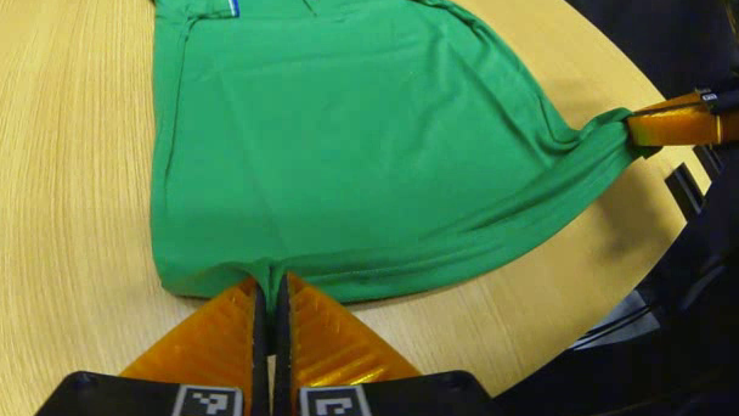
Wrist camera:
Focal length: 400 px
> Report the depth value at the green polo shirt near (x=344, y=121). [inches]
10.2
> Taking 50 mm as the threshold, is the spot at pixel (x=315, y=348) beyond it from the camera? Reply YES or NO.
YES.
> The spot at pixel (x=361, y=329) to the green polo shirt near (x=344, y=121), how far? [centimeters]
18.0
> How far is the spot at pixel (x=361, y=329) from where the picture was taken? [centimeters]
11.9
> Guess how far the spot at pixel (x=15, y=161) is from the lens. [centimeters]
17.1
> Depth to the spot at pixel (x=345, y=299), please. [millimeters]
200
